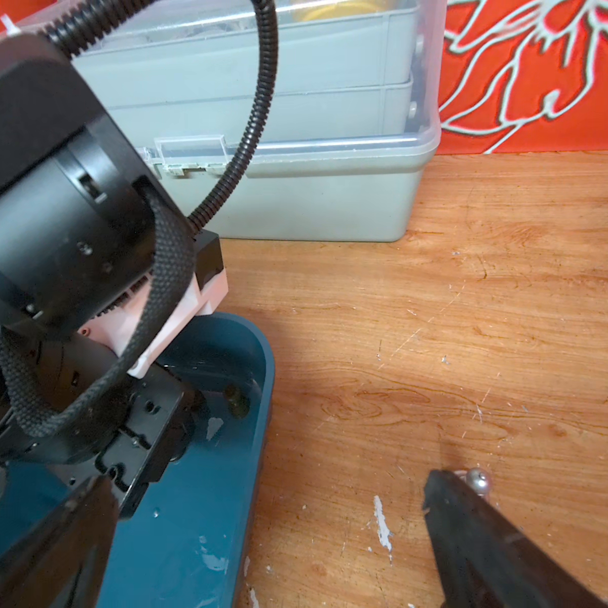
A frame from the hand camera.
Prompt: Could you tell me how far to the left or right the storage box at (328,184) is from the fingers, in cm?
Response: Right by 5.2 cm

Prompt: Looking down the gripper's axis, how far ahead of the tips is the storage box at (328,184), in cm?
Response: Approx. 26.3 cm

